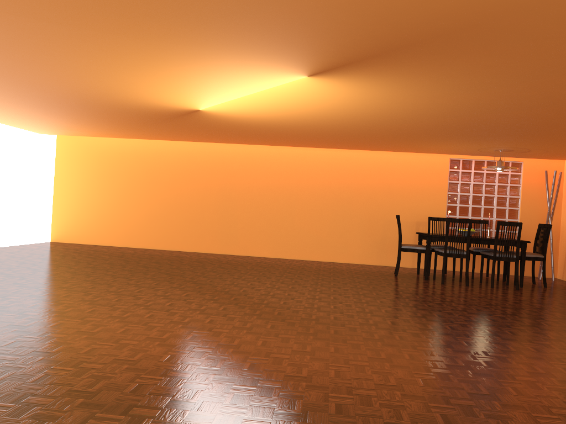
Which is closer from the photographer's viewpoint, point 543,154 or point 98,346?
point 98,346

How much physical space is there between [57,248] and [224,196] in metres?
2.56

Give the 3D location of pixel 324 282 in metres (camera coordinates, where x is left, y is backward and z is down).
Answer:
(-0.46, -5.39, 0.78)

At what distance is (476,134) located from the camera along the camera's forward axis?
527 centimetres

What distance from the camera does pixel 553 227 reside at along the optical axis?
7.32m

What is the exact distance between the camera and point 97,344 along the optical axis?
263 cm

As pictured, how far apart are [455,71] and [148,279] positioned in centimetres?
342

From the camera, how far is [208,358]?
2.51 meters

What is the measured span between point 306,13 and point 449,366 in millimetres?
1955

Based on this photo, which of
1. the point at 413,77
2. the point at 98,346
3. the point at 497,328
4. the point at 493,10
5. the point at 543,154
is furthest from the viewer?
the point at 543,154

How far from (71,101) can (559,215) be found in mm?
6789

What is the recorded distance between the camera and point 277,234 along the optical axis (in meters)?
7.73

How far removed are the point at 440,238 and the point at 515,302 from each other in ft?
4.62

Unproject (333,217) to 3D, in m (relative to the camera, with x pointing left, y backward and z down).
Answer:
(-0.79, -7.64, 0.09)

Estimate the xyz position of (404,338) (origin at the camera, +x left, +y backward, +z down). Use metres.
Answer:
(-0.79, -3.17, 0.82)

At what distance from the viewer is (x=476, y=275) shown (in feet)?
23.2

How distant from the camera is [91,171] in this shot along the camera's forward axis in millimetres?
8032

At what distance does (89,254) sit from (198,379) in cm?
504

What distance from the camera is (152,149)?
26.0 feet

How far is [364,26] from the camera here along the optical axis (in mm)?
2424

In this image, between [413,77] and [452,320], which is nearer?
[413,77]

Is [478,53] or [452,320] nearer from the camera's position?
[478,53]

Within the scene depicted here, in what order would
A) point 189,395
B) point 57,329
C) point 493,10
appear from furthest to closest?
point 57,329, point 493,10, point 189,395
